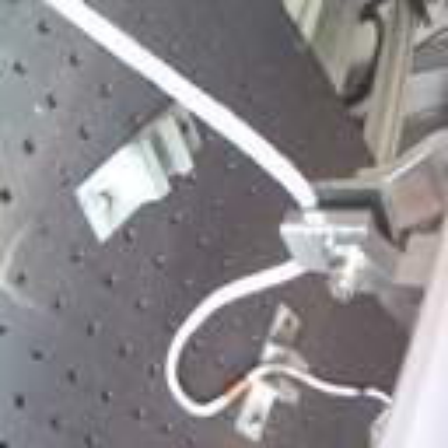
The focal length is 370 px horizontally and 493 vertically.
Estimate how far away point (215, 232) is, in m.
0.272
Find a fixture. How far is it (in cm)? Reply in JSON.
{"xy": [138, 166], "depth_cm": 21.5}
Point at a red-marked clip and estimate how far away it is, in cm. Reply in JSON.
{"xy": [271, 376], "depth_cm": 29.9}
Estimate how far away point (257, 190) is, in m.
0.297
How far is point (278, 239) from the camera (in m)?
0.311
